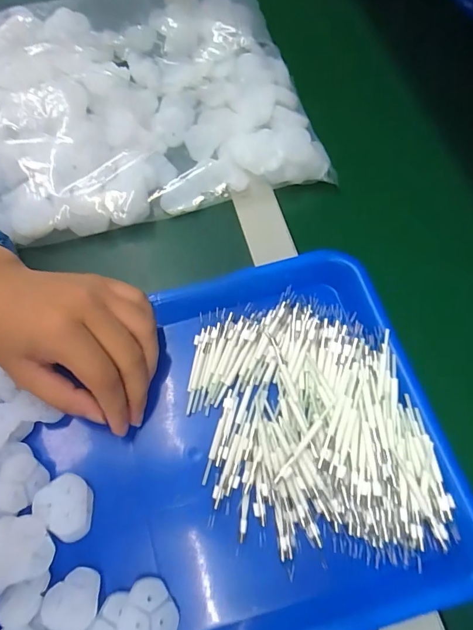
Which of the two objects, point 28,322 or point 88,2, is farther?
point 88,2

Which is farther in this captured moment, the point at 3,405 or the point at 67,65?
the point at 67,65

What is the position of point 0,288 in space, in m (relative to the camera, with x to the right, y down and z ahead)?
(-0.162, -0.018, 0.274)

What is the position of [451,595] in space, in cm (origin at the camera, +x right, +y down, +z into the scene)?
(12.7, 16.7, 25.6)

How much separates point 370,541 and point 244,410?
0.384 ft

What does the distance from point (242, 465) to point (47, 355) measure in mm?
154

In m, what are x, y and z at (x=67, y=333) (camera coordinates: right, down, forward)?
(-0.106, 0.012, 0.252)

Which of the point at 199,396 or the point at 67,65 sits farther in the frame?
the point at 67,65

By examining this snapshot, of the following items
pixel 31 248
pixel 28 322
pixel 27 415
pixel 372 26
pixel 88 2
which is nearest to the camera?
pixel 28 322

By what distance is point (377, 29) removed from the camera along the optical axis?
70.5 cm

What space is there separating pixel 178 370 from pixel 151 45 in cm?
34.6

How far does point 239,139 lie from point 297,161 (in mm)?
61

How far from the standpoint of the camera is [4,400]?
298 millimetres

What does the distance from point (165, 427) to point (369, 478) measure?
5.77 inches

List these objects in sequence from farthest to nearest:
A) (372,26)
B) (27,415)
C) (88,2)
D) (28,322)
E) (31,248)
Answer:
(372,26) > (88,2) > (31,248) > (27,415) > (28,322)

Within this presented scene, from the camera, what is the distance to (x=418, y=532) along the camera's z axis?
0.270m

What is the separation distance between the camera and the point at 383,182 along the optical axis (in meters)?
0.707

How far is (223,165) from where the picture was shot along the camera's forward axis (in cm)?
39.5

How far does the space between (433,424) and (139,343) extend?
0.211 meters

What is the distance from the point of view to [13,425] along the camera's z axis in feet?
0.942

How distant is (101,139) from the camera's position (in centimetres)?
38.2

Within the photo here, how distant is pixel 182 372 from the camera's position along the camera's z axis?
33.0 cm

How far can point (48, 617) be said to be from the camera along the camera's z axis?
246 millimetres
